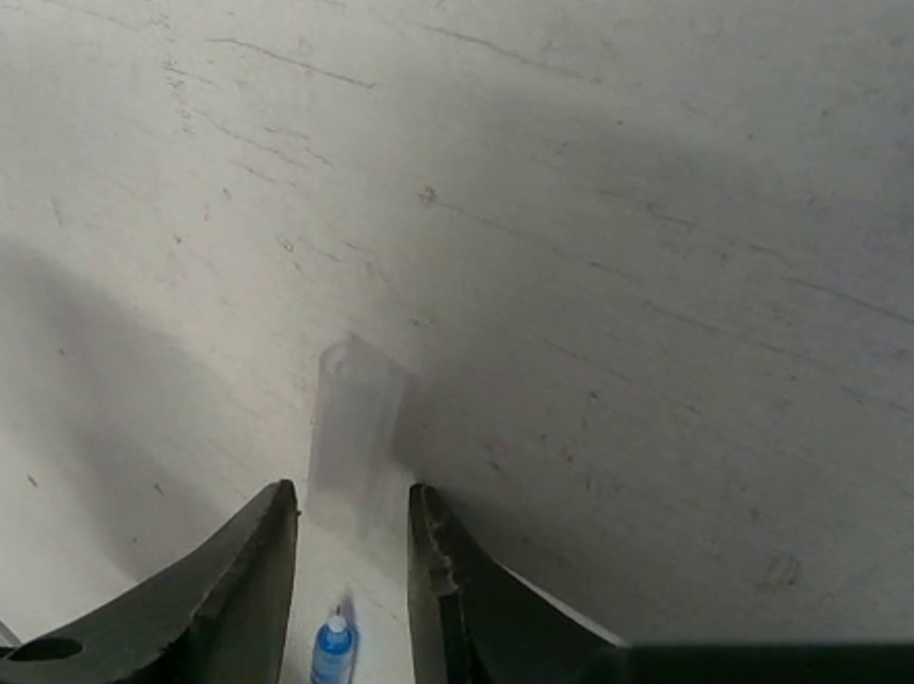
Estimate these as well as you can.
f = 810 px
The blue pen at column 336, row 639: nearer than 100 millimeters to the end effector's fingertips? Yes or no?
Yes.
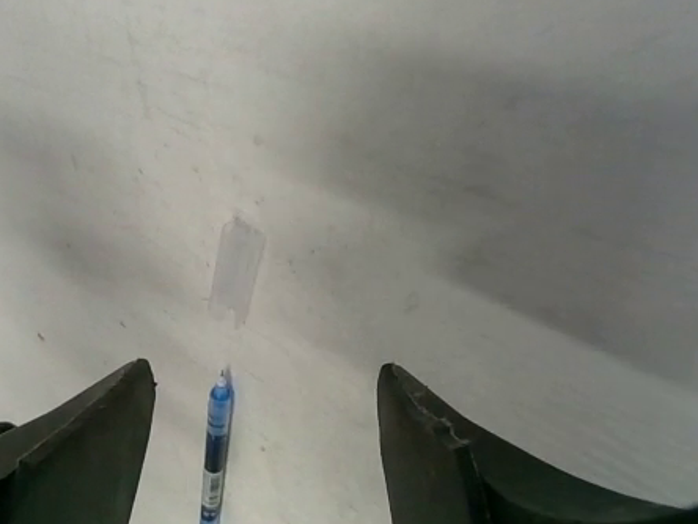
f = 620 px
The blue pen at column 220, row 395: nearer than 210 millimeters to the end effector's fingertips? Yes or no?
Yes.
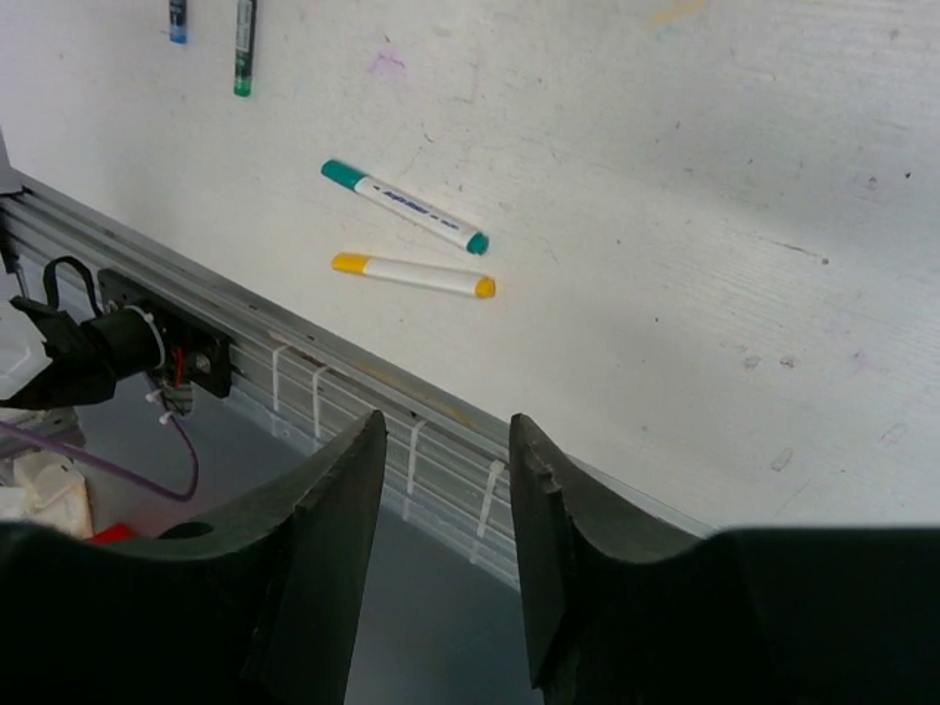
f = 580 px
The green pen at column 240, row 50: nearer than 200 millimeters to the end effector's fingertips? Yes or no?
No.
